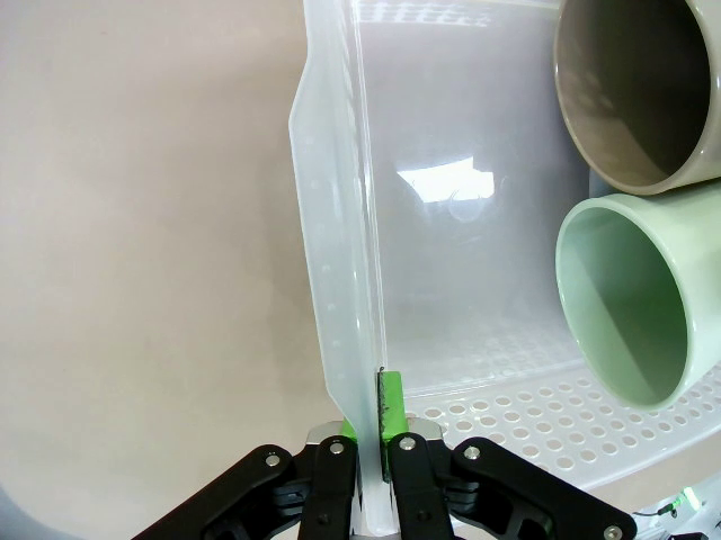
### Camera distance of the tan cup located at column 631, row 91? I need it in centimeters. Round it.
Approx. 15cm.

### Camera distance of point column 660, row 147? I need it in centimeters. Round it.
Approx. 14cm.

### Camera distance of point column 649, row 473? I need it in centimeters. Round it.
Approx. 30cm.

